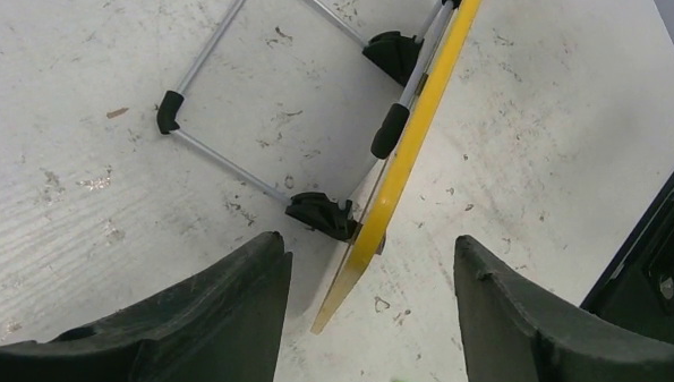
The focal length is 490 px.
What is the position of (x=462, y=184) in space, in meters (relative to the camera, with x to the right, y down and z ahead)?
(0.110, -0.006, 0.418)

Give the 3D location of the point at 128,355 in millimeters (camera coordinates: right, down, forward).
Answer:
(-26, 20, 63)

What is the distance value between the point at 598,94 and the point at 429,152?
281 mm

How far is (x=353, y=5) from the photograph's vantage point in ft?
1.30

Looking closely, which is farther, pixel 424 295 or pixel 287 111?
pixel 424 295

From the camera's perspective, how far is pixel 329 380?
0.33m

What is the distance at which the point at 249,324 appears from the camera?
4.37 inches

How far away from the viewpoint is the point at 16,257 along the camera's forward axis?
0.864 feet

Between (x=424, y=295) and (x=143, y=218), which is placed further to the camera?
(x=424, y=295)

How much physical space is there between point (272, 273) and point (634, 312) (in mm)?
523

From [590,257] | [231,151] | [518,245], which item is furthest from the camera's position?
[590,257]

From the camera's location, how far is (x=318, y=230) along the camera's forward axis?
1.142 ft

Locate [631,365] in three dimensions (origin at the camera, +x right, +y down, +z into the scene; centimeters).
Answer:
(2.5, 1.5, 3.9)

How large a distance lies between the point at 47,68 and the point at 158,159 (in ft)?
0.24

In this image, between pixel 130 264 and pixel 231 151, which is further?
pixel 231 151

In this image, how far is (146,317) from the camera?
0.279ft

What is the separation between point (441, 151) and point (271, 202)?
0.525ft

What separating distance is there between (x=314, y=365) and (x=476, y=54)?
0.31 meters

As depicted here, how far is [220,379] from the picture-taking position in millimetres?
94

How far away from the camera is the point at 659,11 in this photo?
0.72 m

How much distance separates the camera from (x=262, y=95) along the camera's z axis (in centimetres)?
34.3

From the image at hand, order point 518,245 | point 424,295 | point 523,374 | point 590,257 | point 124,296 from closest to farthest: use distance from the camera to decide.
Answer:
1. point 523,374
2. point 124,296
3. point 424,295
4. point 518,245
5. point 590,257

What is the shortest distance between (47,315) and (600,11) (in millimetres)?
642
